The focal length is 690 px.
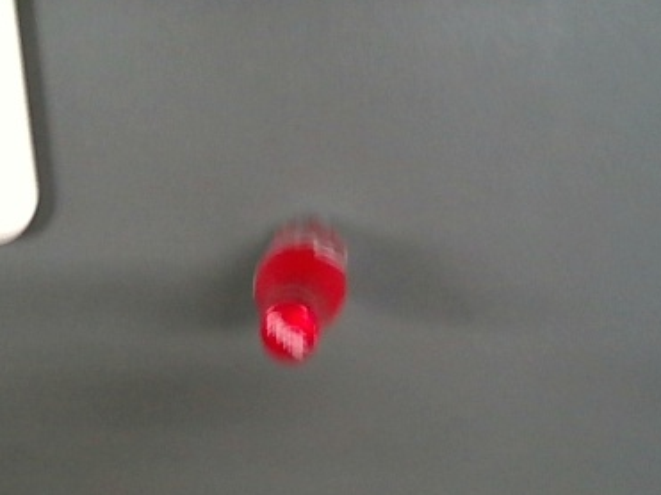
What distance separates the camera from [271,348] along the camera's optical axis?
12.80 inches

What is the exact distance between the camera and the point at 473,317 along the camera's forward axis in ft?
1.609

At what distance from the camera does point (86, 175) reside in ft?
1.542

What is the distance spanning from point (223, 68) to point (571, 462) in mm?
381

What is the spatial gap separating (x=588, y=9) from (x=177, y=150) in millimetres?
281

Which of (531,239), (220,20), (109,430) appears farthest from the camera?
(109,430)

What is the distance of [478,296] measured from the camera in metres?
0.487

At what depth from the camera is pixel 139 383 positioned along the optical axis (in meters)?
0.503

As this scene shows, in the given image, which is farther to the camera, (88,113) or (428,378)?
(428,378)

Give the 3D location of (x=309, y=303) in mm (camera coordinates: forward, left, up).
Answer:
(338, 11, -28)

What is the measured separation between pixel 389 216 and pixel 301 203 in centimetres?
6.0

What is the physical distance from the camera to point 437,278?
1.589 feet

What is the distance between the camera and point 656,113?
46.1cm

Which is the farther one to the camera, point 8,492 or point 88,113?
point 8,492

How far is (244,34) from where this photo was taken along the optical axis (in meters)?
0.451

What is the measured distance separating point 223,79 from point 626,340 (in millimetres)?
335

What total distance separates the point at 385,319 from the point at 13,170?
0.917ft

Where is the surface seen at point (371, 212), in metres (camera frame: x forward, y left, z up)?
(0.475, -0.028, 0.023)

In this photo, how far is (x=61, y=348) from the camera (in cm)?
49.7

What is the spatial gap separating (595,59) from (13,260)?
41.9cm

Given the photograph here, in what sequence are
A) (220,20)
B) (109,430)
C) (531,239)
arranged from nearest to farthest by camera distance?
(220,20)
(531,239)
(109,430)

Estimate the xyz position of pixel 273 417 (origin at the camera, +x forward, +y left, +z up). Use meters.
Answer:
(0.508, 0.043, -0.128)

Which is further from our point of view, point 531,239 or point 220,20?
point 531,239
